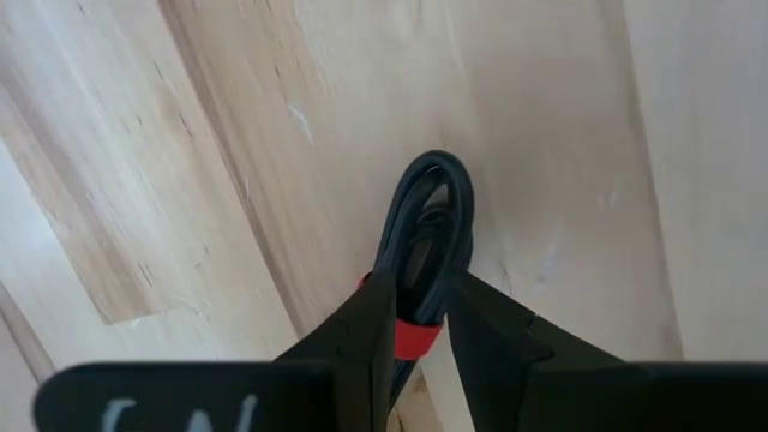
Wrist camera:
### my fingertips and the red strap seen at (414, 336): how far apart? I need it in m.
0.029 meters

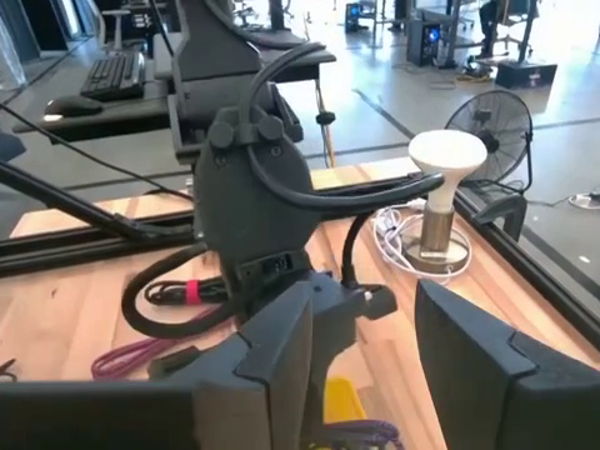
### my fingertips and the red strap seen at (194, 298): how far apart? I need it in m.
0.439 meters

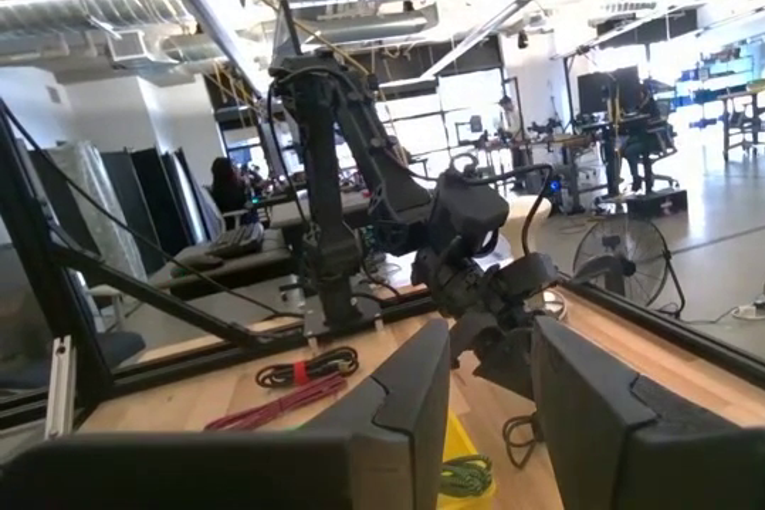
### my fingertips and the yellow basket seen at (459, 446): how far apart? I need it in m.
0.283 meters

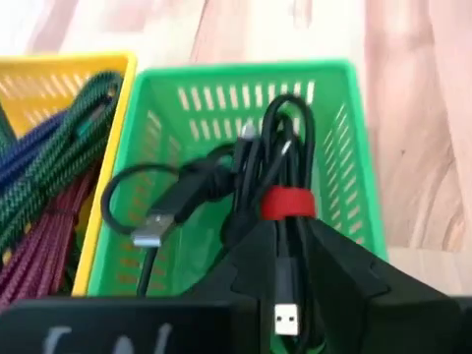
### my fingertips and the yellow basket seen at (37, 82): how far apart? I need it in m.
0.178 meters

